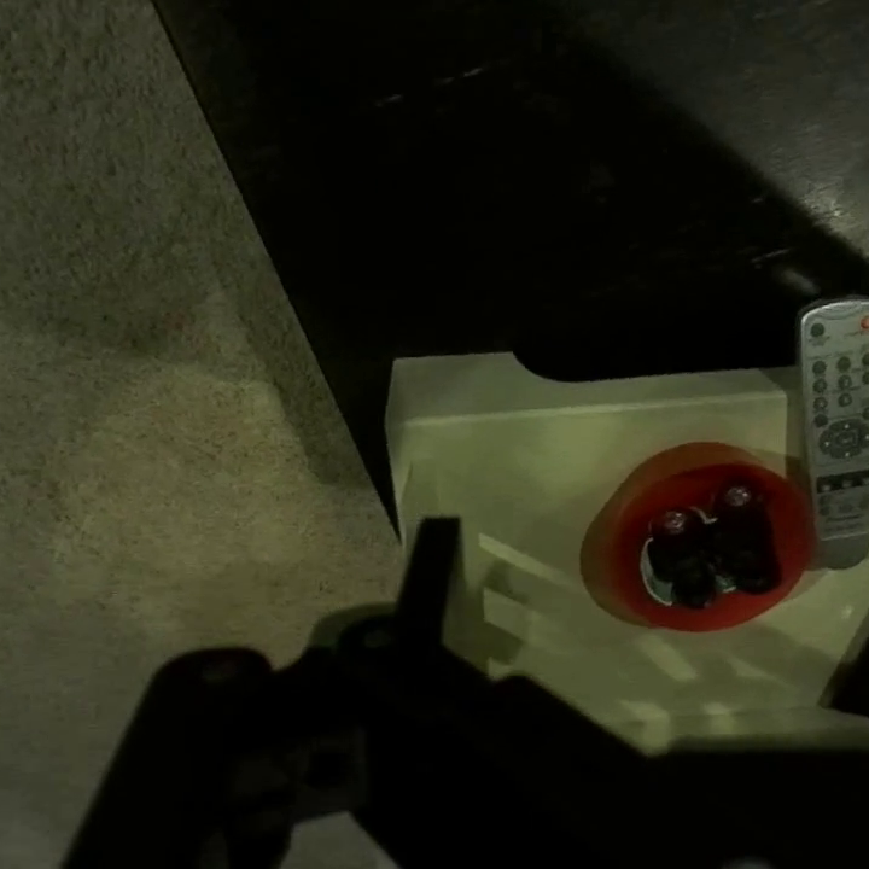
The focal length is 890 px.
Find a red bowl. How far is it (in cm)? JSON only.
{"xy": [785, 520], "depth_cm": 51.3}
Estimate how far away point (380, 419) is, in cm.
59.9
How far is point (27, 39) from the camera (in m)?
0.837
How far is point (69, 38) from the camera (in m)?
0.840
